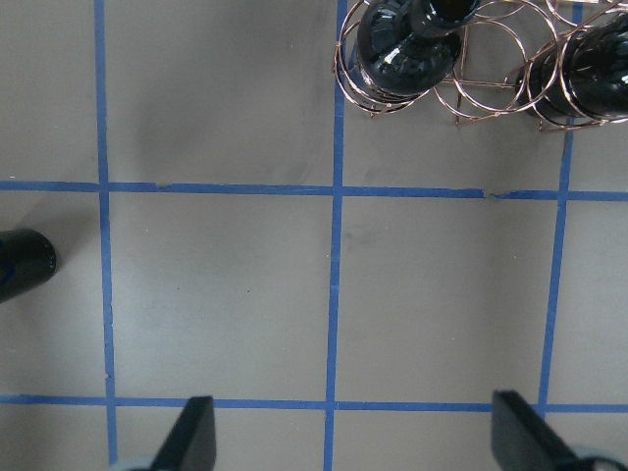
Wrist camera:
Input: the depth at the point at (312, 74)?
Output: About 45.9 centimetres.
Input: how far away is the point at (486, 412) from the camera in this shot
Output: 50.9 centimetres from the camera.
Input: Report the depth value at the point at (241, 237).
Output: Approximately 48.1 centimetres.
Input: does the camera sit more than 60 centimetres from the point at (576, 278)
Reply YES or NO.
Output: NO.
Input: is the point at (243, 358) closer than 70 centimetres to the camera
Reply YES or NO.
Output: YES.
